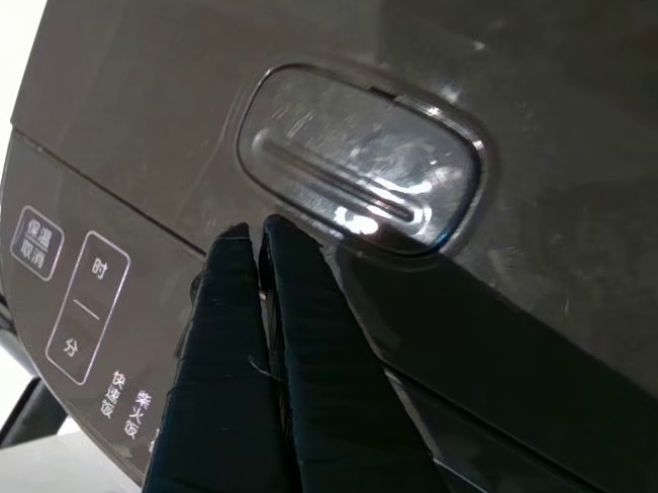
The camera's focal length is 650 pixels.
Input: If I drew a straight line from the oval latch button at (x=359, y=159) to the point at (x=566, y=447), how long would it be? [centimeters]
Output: 7.3 cm
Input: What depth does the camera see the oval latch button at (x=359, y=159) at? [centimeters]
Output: 14.9 cm
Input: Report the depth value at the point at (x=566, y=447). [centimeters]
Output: 13.9 cm
